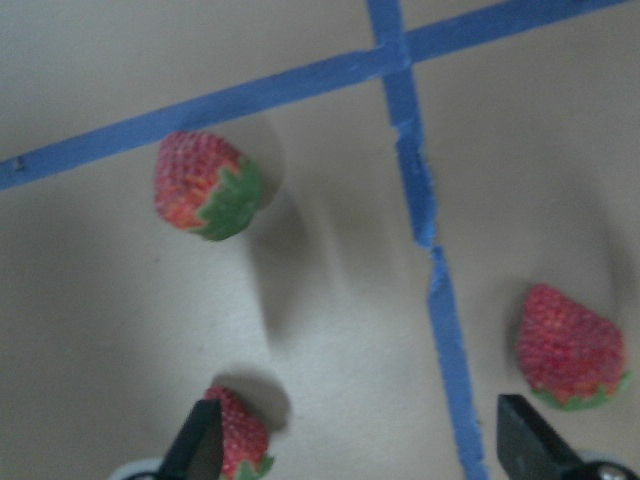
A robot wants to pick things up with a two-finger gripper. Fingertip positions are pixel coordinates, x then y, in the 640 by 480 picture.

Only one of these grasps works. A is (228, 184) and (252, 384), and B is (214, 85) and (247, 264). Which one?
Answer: B

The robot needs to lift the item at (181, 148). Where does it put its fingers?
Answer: [[187, 89], [245, 262]]

